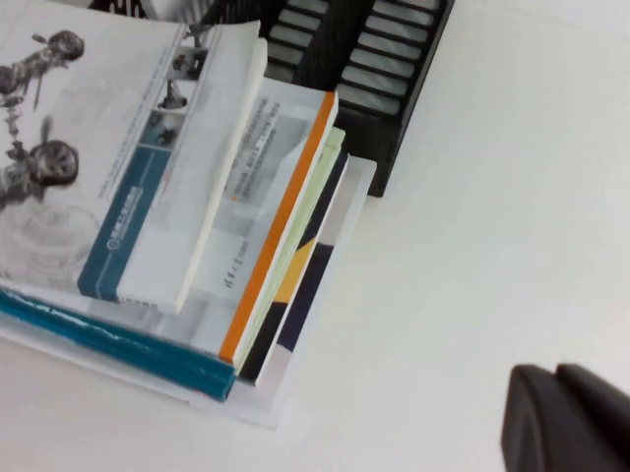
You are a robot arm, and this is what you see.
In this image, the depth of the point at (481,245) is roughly 48.9 cm.
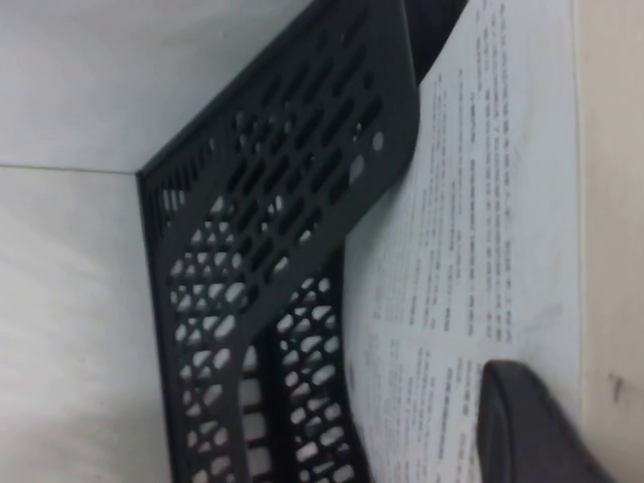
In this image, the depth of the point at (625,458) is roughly 9.7 cm.
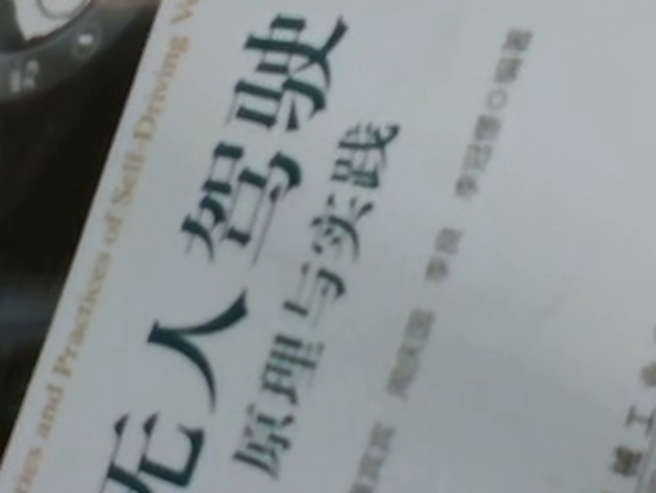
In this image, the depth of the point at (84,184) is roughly 17.4 cm.
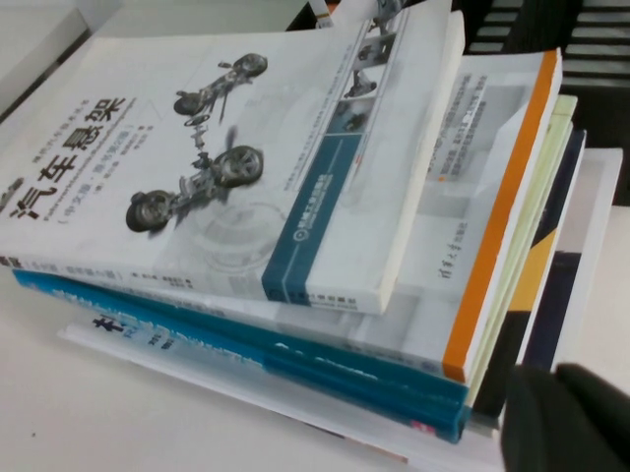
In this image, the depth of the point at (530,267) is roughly 28.1 cm.
